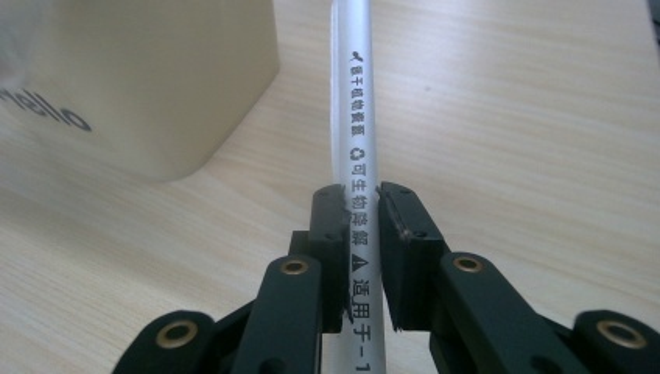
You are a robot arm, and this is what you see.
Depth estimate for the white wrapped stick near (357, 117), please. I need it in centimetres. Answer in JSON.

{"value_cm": 11.3}

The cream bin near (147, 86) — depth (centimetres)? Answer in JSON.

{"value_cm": 15.3}

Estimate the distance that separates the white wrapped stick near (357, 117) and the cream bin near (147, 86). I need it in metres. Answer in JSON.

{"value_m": 0.103}

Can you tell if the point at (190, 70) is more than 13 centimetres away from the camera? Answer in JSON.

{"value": true}

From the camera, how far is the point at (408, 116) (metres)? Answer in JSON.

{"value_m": 0.229}

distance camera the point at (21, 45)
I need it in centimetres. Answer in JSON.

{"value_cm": 11.7}

